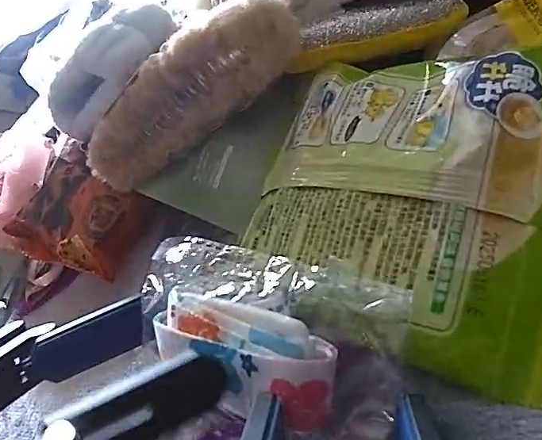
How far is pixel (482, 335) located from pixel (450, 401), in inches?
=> 0.7 inches
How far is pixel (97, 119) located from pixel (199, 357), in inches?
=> 6.2 inches
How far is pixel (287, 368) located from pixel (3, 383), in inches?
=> 4.4 inches
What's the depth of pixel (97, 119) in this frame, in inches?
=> 9.4 inches
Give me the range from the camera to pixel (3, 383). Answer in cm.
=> 15.4 centimetres
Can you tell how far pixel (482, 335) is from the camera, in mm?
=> 106 millimetres
